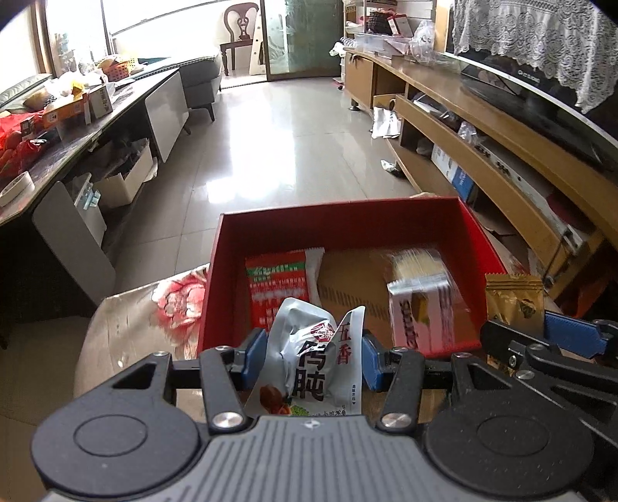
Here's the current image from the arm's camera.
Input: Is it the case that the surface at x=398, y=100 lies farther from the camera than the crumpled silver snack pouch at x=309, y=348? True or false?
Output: True.
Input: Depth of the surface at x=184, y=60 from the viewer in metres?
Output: 1.110 m.
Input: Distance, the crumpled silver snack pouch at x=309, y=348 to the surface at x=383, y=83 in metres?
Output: 1.239 m.
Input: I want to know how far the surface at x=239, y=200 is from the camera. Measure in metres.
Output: 0.885 m.
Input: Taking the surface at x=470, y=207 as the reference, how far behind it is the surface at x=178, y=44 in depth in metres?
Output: 1.593 m.
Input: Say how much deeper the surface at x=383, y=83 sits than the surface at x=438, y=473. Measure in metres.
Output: 0.971 m.
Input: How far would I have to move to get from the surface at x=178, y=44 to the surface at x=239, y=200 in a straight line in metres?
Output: 2.946 m.
